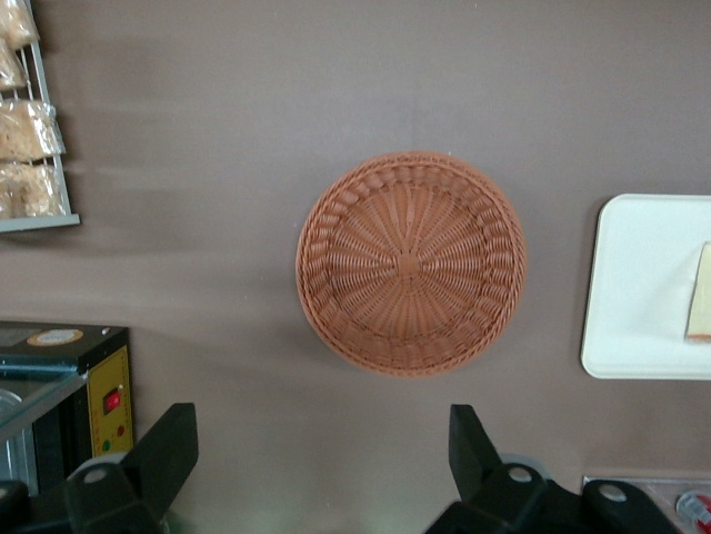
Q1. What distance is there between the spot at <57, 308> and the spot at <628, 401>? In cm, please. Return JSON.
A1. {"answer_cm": 85.4}

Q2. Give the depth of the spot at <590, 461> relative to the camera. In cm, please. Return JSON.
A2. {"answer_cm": 66.6}

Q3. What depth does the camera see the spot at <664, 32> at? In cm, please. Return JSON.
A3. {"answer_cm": 54.9}

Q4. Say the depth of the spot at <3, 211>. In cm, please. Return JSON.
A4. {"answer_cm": 53.2}

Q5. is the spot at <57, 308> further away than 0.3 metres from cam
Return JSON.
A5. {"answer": true}

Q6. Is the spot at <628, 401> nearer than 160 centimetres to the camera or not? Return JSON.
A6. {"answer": true}

